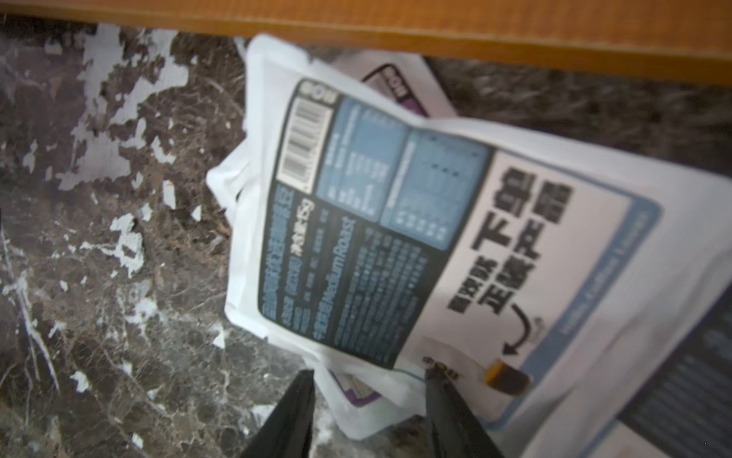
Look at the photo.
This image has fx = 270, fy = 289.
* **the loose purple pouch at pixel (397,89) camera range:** 100 mm.
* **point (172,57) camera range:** 145 mm.
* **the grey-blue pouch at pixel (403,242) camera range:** 80 mm.
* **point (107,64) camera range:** 161 mm.
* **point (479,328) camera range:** 83 mm.
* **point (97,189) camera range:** 162 mm.
